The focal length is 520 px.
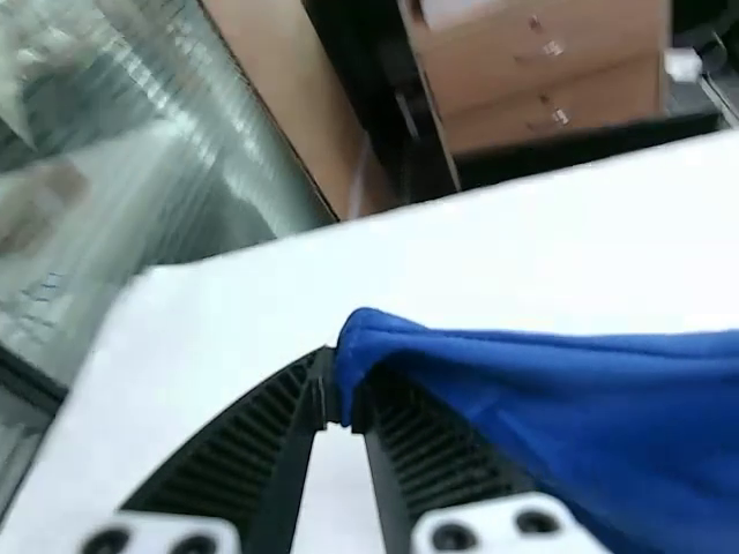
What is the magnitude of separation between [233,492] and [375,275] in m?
0.431

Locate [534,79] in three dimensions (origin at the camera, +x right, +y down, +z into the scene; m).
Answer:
(0.490, -0.587, 1.552)

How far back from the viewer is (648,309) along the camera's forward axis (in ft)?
1.271

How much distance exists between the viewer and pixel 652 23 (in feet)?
4.506

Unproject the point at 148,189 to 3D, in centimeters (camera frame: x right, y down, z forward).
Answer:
(-42.7, -16.9, 101.6)

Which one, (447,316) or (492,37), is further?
(492,37)

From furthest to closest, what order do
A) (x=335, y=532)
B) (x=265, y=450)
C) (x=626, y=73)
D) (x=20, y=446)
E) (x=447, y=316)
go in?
(x=626, y=73), (x=20, y=446), (x=447, y=316), (x=335, y=532), (x=265, y=450)

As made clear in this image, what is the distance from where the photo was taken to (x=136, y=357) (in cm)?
56.3

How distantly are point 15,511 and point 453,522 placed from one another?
1.850 feet

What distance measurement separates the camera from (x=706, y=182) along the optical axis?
446mm

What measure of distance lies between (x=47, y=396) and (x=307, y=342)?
38.7cm

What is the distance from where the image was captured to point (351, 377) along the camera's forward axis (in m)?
0.124

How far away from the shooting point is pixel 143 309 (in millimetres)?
613

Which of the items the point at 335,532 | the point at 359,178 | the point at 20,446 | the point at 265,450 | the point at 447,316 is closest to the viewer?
the point at 265,450

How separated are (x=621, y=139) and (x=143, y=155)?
3.494 ft

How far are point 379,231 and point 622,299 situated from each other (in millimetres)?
247

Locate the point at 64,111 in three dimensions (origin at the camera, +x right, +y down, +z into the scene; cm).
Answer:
(-52.3, -28.4, 89.8)

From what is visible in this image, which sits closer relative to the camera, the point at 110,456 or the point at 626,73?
the point at 110,456

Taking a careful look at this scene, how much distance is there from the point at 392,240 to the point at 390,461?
0.450 meters

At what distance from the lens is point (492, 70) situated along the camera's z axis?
61.34 inches

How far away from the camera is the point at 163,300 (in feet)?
2.006

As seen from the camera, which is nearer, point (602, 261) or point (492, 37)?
point (602, 261)

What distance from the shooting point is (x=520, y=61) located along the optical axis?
4.999 ft
